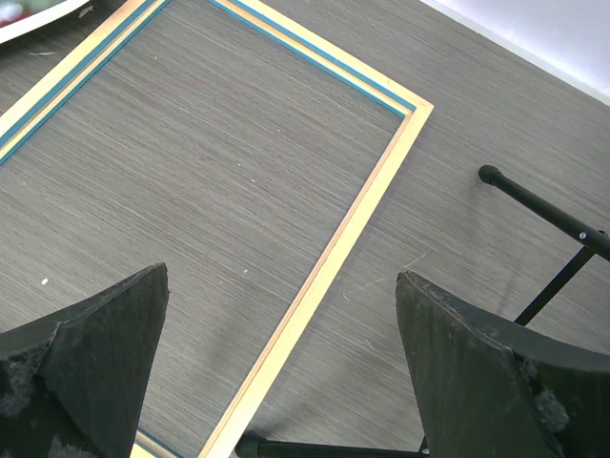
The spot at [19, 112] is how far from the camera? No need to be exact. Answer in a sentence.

The spot at [19, 112] lies at roughly 37 centimetres from the camera.

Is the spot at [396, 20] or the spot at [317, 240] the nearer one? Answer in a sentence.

Of the spot at [396, 20] and the spot at [317, 240], the one in front from the camera's view is the spot at [317, 240].

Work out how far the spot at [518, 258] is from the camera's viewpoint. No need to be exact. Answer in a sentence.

The image puts the spot at [518, 258] at a depth of 43 centimetres.

